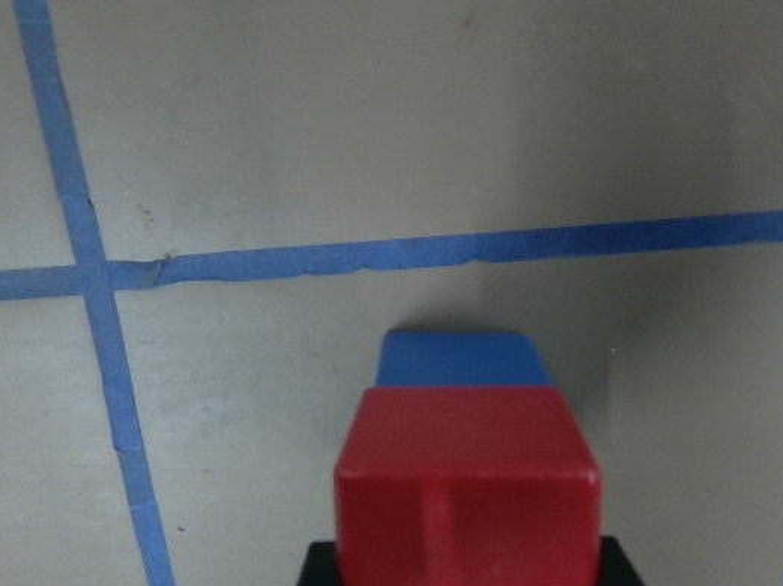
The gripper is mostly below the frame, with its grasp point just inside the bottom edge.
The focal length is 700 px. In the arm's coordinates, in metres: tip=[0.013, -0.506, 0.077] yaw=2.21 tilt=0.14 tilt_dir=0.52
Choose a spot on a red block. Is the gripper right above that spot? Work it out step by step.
Red block: pixel (466, 535)
Spot straight below the gripper: (460, 576)
Offset right in the picture ≈ 0.001 m
Offset up in the picture ≈ 0.021 m
Picture right, in the arm's axes = (cos(yaw), sin(yaw)) = (cos(2.21), sin(2.21)) = (-0.597, 0.803)
Picture up, in the arm's axes = (-sin(yaw), cos(yaw)) = (-0.803, -0.597)
Move = offset right * picture right + offset up * picture up = 0.001 * (-0.597, 0.803) + 0.021 * (-0.803, -0.597) = (-0.017, -0.012) m
Target = tip + move = (0.013, -0.506) + (-0.017, -0.012) = (-0.004, -0.518) m
Distance to move = sqrt((-0.017)^2 + (-0.012)^2) = 0.021 m
Lined up (within 0.02 m)? 0.021 >= 0.02, so no
